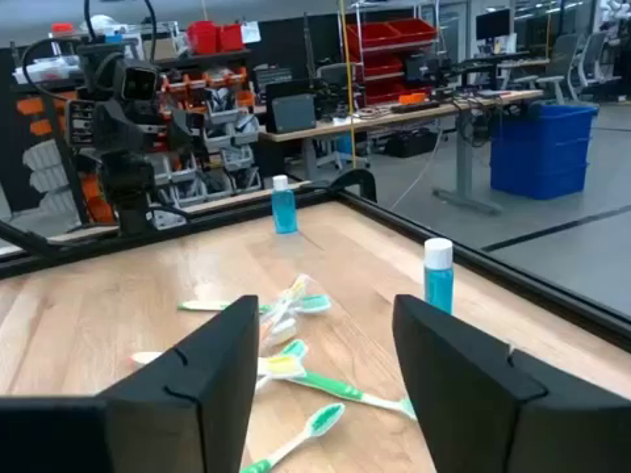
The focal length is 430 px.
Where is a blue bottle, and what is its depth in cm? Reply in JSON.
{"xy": [284, 209], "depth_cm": 67.3}
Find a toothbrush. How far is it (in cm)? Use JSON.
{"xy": [325, 418], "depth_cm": 29.4}
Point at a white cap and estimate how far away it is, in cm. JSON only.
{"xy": [438, 245], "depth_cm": 35.8}
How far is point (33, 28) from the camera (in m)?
4.29
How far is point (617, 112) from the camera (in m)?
5.21
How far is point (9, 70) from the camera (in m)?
3.75
